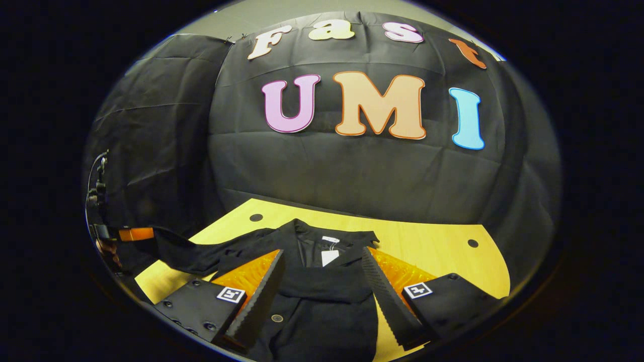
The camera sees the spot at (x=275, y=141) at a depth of 71.0 centimeters.
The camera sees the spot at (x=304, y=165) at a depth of 71.6 centimeters.
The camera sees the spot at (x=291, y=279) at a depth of 32.8 centimeters.
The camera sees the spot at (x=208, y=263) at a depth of 32.5 centimeters.
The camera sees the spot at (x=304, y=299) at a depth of 28.0 centimeters.
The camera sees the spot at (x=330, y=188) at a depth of 71.9 centimeters.
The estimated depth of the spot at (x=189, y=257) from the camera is 32.4 centimeters.
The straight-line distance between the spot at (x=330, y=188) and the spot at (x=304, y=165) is 15.9 centimeters.
